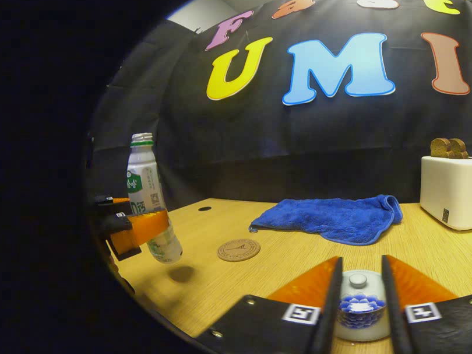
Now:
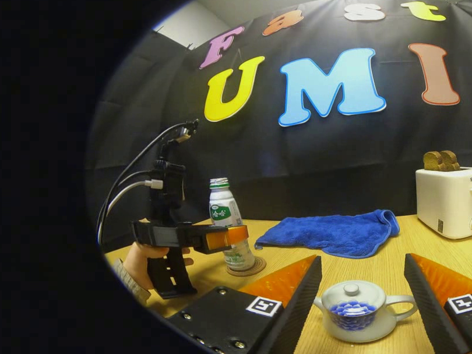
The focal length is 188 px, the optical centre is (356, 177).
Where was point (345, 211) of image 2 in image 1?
[345, 196]
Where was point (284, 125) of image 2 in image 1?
[288, 104]
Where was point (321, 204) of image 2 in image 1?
[321, 187]
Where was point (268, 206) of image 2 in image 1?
[266, 187]
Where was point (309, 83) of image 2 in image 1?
[316, 64]
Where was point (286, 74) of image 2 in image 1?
[294, 54]
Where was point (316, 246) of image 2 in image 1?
[314, 230]
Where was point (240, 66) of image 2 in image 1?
[247, 47]
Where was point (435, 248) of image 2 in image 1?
[439, 238]
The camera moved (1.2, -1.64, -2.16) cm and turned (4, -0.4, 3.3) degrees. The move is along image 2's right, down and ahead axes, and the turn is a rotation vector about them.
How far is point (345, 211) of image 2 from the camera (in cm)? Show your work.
Match in image 1: (345, 196)
Lens distortion: too large to triangulate
Depth ~ 61.4 cm
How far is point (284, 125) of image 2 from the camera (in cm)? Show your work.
Match in image 1: (288, 104)
Lens distortion: too large to triangulate
Depth ~ 58.0 cm
